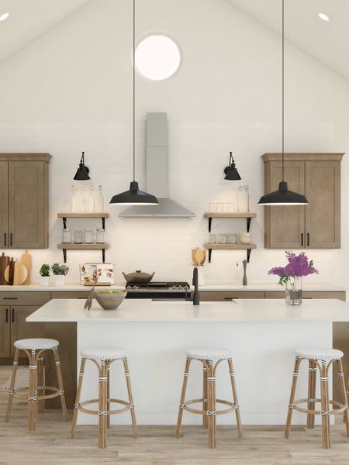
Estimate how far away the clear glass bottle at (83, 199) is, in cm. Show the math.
Edge pixels: (83, 187), (83, 211)
True span ≈ 30.6 cm
Span in the image = 211 − 187 = 24 px
Focal length ≈ 580 px
Depth = focal length × true span / span in the image = 580 × 30.6 / 24 = 739.5 cm
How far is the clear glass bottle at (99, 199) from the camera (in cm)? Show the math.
Edge pixels: (100, 184), (99, 213)
True span ≈ 36.1 cm
Span in the image = √((100 − 99)² + (213 − 184)²) = 29 px
Depth = focal length × true span / span in the image = 580 × 36.1 / 29 = 722.0 cm
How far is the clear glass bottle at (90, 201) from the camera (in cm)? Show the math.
Edge pixels: (90, 186), (90, 213)
True span ≈ 34.1 cm
Span in the image = 213 − 186 = 27 px
Depth = focal length × true span / span in the image = 580 × 34.1 / 27 = 732.5 cm
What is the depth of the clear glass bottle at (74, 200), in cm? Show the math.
Edge pixels: (75, 185), (74, 212)
True span ≈ 34.6 cm
Span in the image = √((75 − 74)² + (212 − 185)²) = 27 px
Depth = focal length × true span / span in the image = 580 × 34.6 / 27 = 743.3 cm
